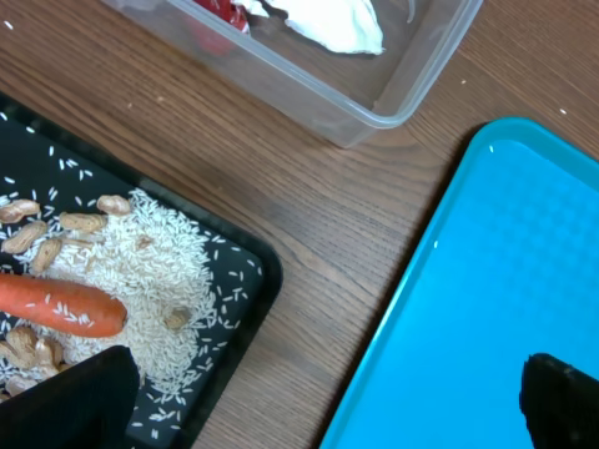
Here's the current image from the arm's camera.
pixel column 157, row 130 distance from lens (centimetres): 30
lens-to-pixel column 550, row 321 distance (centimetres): 33
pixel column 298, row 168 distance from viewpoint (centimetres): 31
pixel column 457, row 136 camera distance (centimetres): 33
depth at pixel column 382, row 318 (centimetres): 30
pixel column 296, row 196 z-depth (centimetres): 31
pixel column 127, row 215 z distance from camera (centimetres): 29
